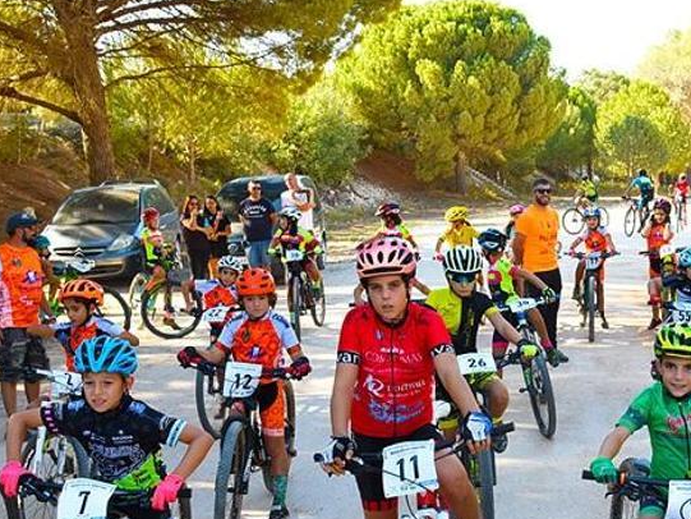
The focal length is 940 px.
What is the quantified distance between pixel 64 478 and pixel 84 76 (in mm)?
15301

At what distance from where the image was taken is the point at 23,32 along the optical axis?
62.2 ft

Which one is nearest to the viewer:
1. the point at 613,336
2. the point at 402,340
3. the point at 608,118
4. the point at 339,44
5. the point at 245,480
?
the point at 402,340

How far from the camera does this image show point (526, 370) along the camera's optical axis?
799 centimetres

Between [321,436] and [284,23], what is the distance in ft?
44.2

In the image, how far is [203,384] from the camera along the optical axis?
7.99 metres

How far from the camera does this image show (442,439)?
4427 mm

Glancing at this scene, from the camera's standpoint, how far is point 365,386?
4352mm

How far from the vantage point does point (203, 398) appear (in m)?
7.97

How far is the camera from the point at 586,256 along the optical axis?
12.1 meters

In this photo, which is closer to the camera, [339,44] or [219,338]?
[219,338]

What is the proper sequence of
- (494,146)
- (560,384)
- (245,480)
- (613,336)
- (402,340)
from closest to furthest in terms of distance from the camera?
(402,340) → (245,480) → (560,384) → (613,336) → (494,146)

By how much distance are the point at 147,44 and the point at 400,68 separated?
29878mm

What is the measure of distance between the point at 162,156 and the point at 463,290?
31.6 m

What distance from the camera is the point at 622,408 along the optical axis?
883 centimetres

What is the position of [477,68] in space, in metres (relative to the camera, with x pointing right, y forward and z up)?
(6.71, 48.37, 9.76)

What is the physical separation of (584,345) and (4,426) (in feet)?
22.7

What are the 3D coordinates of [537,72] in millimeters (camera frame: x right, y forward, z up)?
(10192, 50635, 9981)

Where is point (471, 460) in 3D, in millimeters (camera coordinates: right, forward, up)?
(747, 5605, -1193)

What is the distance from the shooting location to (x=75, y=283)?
6527mm

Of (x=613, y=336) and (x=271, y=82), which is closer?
(x=613, y=336)

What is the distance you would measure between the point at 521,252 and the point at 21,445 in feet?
23.5

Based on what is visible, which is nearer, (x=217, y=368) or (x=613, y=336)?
(x=217, y=368)
